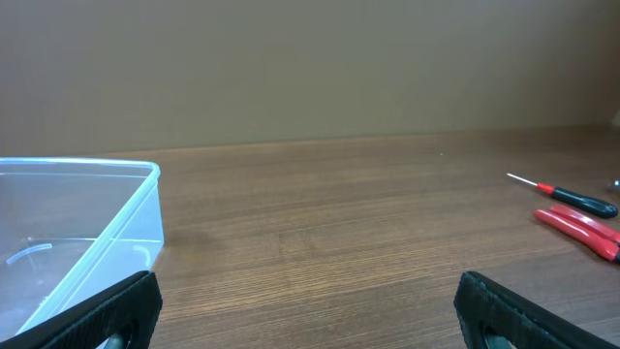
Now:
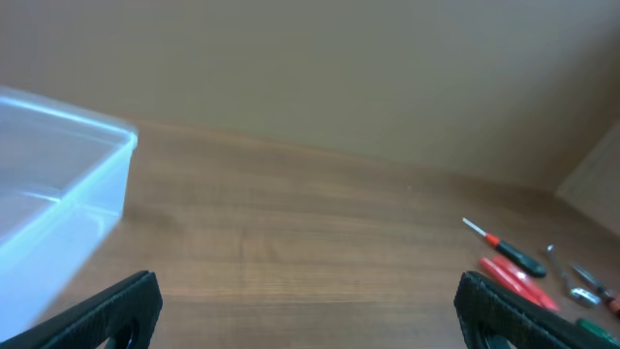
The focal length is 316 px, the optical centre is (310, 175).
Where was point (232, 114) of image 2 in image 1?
[248, 125]
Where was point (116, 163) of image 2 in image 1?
[144, 194]
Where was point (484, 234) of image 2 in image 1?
[535, 184]
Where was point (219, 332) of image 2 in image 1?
[273, 334]
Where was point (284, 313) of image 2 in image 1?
[334, 305]
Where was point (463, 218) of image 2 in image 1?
[507, 173]
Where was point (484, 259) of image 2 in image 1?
[540, 211]
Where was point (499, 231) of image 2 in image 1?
[551, 177]
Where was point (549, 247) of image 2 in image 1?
[616, 182]
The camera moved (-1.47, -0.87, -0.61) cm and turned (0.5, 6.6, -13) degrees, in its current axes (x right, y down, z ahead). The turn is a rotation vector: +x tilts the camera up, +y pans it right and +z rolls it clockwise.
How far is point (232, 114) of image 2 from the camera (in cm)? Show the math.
Same point in image 1: (248, 125)
Lens distortion: small
With the camera's turn undone = (248, 125) rotated by (-0.5, -6.6, 13) degrees = (223, 109)
Disparity in x = 223 − 232 = -9 px, too small to triangulate
Depth ≈ 59.8 cm
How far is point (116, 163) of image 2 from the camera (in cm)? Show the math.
Same point in image 1: (144, 194)
Lens distortion: small
With the camera's turn undone = (144, 194) rotated by (-0.5, -6.6, 13) degrees = (94, 153)
Disparity in x = 94 − 116 = -22 px
Pixels from centre = 94 − 310 = -216 px
Depth = (focal length × move right − pixels from centre × move ahead) ÷ disparity = (316 × (-1.47) − (-216) × (-0.61)) ÷ (-22) = (-464.52 − 131.76) ÷ (-22) = -596.28 ÷ (-22) = 27.1 cm
